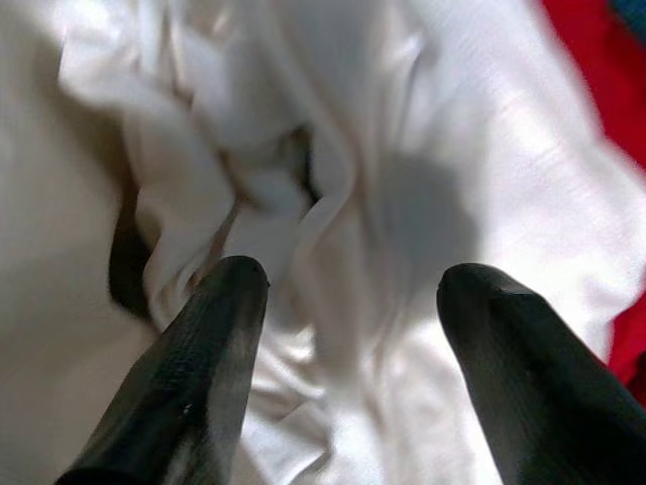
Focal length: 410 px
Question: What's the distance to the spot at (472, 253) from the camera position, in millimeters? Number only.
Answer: 118

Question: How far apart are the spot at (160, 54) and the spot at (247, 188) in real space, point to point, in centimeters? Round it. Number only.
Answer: 5

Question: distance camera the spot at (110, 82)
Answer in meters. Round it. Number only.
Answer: 0.12

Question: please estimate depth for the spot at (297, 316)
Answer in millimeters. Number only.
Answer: 123

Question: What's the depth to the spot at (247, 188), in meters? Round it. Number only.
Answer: 0.13

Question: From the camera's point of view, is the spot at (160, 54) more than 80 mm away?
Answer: Yes.

